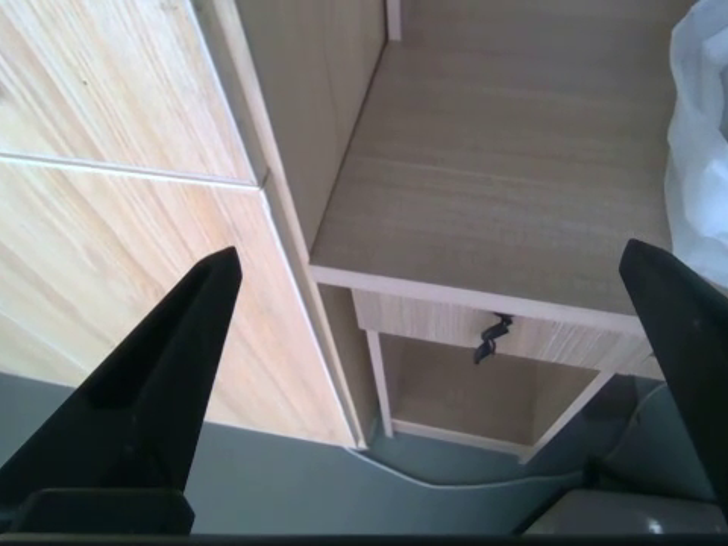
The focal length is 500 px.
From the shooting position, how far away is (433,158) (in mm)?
503

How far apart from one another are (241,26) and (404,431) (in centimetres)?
91.8

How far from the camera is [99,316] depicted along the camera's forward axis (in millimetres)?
623

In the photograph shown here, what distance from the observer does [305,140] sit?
391 mm

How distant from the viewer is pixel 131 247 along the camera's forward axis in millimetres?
458

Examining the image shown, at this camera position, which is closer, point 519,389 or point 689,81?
point 689,81

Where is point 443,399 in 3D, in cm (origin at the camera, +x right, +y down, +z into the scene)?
(15.5, 24.6, 96.7)

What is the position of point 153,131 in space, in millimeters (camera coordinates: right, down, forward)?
(-131, -88, 322)

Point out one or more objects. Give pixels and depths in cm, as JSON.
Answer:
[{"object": "drawer cabinet", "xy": [78, 167], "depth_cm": 37.1}]

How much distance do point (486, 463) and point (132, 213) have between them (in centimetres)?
87.3

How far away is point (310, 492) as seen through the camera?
1016mm

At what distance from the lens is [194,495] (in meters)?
1.030

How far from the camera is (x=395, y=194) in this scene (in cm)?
48.1

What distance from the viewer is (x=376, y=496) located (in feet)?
3.299

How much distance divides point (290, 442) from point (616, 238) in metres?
0.834

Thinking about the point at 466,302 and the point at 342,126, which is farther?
the point at 342,126

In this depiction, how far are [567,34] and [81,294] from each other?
25.47 inches

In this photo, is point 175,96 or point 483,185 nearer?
point 175,96
